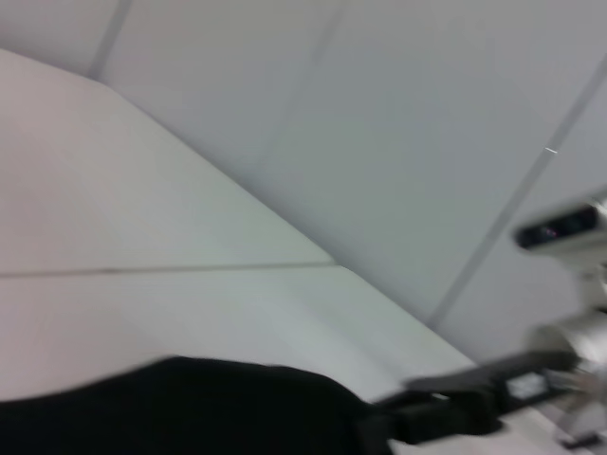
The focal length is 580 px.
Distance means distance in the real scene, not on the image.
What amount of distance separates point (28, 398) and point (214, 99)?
0.79 meters

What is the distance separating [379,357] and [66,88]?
0.66m

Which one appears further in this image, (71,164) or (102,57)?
(102,57)

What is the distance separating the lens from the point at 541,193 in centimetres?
80.0

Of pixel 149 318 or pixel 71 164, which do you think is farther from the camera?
pixel 71 164

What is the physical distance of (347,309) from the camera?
713 millimetres

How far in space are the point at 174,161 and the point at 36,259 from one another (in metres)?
0.48

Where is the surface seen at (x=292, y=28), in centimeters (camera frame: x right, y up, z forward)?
(-0.8, 33.3, 95.5)

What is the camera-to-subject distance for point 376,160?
0.90 m

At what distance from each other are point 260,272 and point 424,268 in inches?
12.22

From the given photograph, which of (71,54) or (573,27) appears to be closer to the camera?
(573,27)

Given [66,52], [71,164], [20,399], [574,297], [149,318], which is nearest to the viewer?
[20,399]

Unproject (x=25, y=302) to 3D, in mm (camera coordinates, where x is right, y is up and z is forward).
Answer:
(-176, -47, 378)

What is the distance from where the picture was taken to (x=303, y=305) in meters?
0.64

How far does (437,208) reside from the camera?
0.86 m

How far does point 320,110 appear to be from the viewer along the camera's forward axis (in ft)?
3.08

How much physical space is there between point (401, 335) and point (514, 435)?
171 millimetres

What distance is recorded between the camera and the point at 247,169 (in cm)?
99.8

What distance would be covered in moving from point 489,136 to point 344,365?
0.44 meters

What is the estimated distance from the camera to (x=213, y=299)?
0.53 metres

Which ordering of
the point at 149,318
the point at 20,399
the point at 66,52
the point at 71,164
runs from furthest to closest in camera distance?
the point at 66,52, the point at 71,164, the point at 149,318, the point at 20,399

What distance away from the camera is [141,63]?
42.76 inches

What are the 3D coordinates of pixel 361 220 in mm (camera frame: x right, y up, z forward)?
(102, 17, 909)
